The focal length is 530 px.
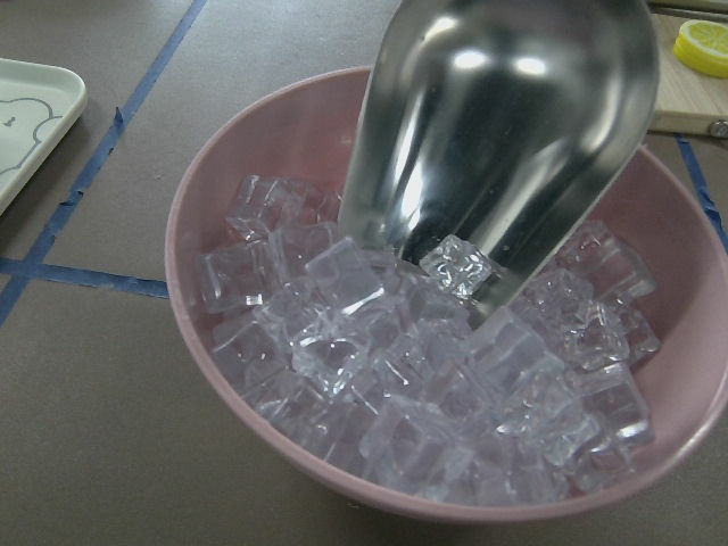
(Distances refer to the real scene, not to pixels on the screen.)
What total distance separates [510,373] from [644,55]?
114mm

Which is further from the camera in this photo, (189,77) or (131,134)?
(189,77)

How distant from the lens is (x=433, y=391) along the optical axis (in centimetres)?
18.2

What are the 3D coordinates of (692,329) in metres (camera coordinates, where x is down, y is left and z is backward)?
(0.020, -0.121, -0.195)

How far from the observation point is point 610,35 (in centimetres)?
17.3

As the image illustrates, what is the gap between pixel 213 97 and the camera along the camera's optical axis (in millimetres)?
378

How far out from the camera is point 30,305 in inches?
10.44

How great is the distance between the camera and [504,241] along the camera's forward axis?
0.20m

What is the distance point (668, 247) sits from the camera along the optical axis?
0.712ft

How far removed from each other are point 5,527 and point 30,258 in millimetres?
137

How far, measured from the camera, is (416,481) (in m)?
0.16

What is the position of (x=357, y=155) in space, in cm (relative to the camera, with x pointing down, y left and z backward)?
(-5.0, 0.3, -21.9)

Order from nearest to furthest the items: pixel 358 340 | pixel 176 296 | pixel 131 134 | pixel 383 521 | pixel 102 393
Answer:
1. pixel 176 296
2. pixel 358 340
3. pixel 383 521
4. pixel 102 393
5. pixel 131 134

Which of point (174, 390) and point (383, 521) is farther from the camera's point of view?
point (174, 390)

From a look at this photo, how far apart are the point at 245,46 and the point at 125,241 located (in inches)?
8.28

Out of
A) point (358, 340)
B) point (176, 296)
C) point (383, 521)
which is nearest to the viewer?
point (176, 296)

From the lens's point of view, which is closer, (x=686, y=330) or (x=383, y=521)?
(x=686, y=330)

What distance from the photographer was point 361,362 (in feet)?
0.61

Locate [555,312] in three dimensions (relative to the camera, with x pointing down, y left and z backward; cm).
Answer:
(1.5, -7.8, -21.7)

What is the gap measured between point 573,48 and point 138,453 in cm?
23.2

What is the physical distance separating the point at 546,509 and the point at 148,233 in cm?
24.9

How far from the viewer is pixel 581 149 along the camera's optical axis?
0.608 feet
